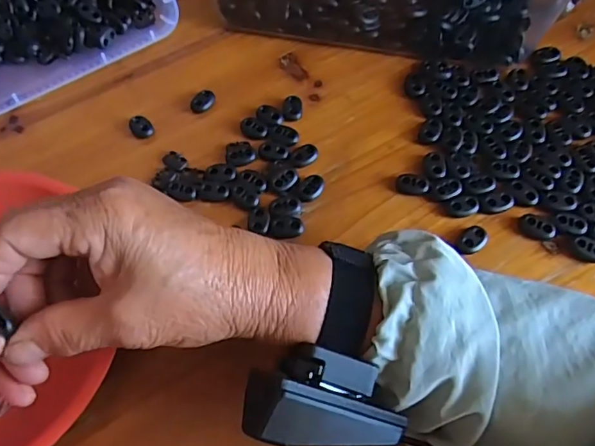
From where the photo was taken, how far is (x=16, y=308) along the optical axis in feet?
0.740

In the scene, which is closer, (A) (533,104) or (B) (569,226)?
(B) (569,226)

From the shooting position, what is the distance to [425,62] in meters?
0.406

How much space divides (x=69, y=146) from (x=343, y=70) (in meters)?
0.223

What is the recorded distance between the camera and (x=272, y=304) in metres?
0.224

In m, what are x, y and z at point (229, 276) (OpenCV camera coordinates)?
(-0.030, 0.023, 0.218)

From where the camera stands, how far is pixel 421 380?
228 mm

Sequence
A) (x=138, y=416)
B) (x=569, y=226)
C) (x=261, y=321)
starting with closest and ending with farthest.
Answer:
(x=261, y=321), (x=138, y=416), (x=569, y=226)

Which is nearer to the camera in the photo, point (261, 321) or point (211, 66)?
point (261, 321)

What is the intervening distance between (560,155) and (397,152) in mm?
110

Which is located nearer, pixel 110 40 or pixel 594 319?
pixel 594 319

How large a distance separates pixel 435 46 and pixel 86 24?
0.283 m

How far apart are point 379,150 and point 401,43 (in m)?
0.102

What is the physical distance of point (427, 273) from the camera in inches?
9.36

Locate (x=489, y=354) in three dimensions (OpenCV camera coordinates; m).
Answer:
(0.084, 0.057, 0.229)

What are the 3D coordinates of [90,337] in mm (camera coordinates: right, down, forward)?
(-88, 49, 211)

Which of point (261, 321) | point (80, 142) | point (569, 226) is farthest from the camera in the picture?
point (80, 142)

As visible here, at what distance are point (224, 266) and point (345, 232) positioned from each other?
0.142 m

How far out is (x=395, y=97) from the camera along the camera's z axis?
39.7 cm

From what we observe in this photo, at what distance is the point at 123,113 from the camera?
0.397 m

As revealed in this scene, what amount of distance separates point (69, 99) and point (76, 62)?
0.033 m

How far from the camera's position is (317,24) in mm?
412

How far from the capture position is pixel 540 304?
0.244 m
